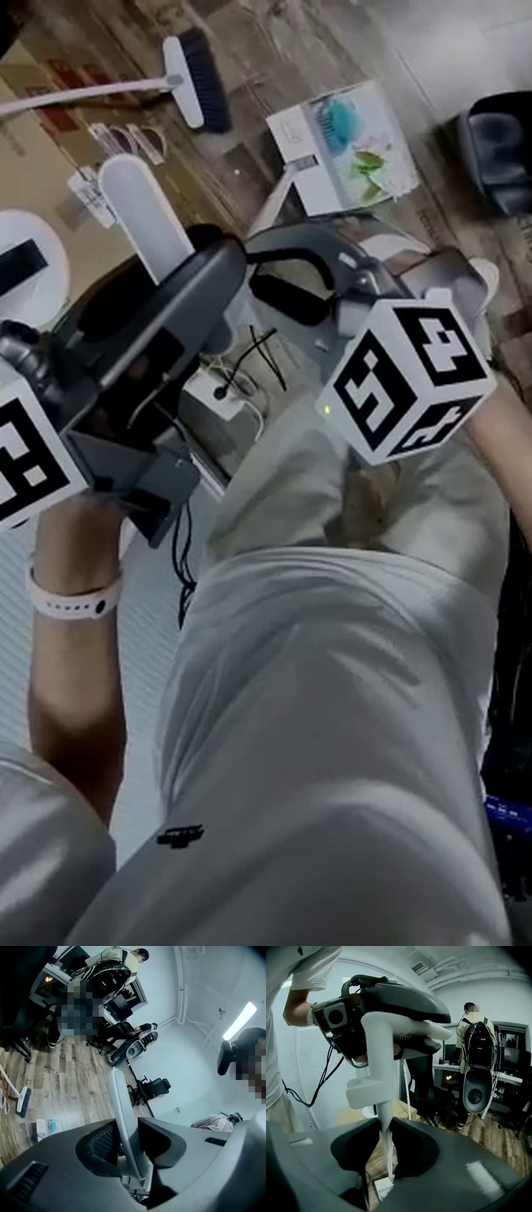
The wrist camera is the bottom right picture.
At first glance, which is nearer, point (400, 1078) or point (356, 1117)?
point (356, 1117)

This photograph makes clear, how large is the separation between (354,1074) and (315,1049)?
48.9 cm

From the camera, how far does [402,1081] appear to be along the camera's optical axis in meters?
1.272

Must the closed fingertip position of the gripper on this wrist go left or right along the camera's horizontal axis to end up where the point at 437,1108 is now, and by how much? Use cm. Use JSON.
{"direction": "right", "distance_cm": 49.2}

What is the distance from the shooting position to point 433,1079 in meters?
0.795

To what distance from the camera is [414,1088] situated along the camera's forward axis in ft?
3.084

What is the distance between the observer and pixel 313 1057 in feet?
1.587

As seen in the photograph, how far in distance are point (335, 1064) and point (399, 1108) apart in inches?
31.75

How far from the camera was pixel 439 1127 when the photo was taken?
3.228 ft

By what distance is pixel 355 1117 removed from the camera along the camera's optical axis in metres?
0.638

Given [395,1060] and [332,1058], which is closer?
[332,1058]

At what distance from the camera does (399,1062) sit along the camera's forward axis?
1.160 meters

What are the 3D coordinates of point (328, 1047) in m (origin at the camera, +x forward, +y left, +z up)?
(0.561, 0.696, 0.324)

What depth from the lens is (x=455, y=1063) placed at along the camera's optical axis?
1.703 metres

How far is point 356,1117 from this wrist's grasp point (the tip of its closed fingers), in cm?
72.1

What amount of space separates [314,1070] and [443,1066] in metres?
2.059

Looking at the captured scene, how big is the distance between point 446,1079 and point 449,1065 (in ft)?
2.698

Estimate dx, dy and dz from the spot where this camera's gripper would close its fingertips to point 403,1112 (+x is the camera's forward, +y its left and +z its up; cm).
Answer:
(62.7, -6.9, -27.0)

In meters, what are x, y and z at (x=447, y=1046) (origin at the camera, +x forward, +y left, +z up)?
(1.743, -1.202, 0.762)

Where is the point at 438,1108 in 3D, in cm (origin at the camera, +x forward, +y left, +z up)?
(89.5, -48.0, -34.9)

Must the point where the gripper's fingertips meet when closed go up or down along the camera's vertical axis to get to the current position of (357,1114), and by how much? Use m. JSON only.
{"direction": "down", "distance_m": 0.309}

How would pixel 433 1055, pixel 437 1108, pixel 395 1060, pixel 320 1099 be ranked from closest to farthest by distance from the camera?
pixel 320 1099 < pixel 437 1108 < pixel 395 1060 < pixel 433 1055

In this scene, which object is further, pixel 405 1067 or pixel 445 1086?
pixel 445 1086

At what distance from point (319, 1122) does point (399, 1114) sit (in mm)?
1002

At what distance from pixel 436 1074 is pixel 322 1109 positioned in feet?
7.804

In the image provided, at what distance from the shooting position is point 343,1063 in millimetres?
685

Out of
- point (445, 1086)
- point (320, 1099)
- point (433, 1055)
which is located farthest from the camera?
point (445, 1086)
